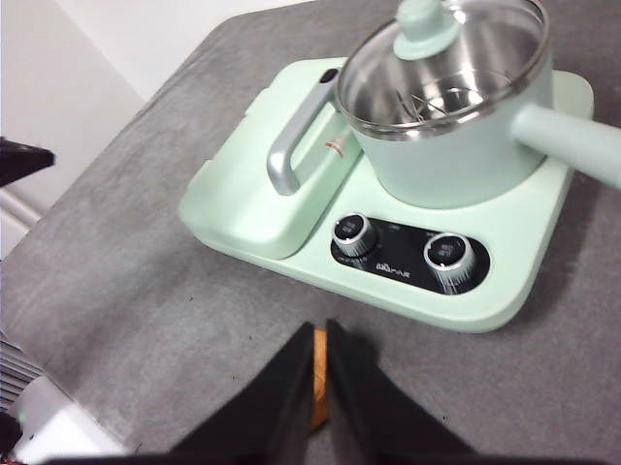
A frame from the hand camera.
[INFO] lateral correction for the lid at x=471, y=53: right
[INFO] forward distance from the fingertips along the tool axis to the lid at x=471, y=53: 25cm
